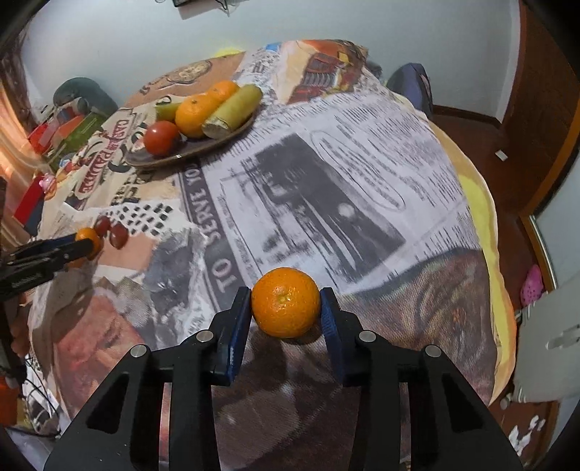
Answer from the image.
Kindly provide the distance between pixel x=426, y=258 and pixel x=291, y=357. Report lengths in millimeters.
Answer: ~111 millimeters
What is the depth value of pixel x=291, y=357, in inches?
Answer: ~4.8 inches
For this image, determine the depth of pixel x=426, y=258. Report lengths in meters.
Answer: ~0.133 meters
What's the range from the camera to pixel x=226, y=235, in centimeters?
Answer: ~17.5 centimeters
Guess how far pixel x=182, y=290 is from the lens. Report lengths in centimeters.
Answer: ~15.3 centimeters
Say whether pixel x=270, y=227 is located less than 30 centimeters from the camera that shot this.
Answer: yep
